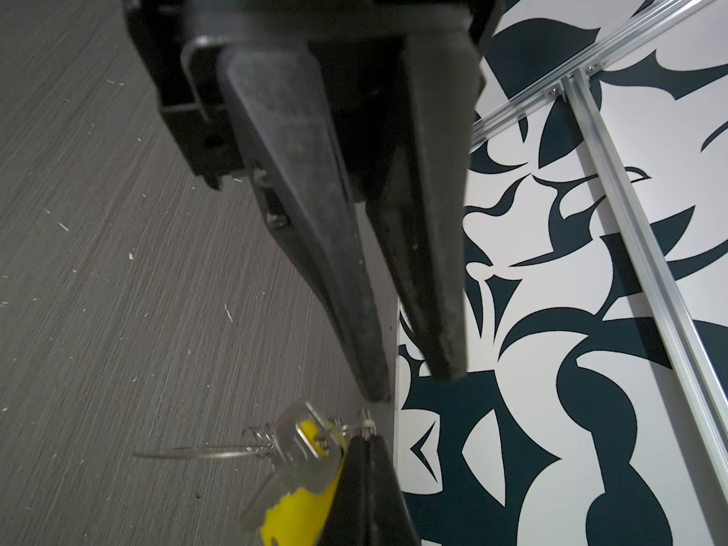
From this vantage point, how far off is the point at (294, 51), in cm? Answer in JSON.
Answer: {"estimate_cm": 7}
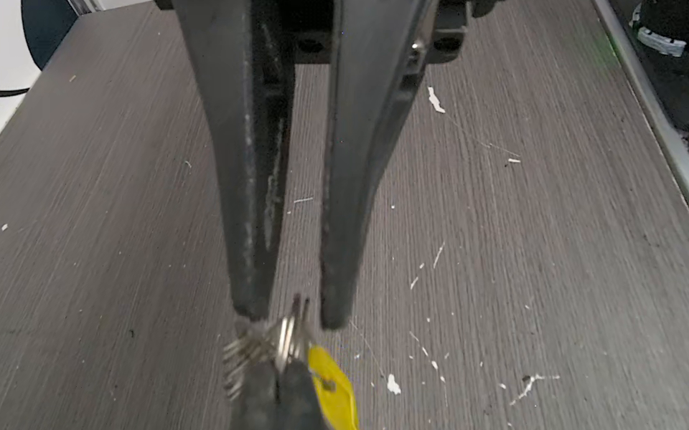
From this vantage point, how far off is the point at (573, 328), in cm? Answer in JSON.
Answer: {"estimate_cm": 33}
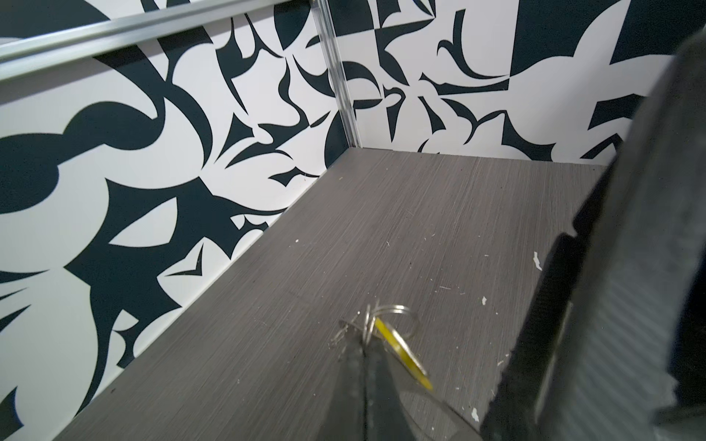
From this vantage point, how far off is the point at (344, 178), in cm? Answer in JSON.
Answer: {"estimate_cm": 72}
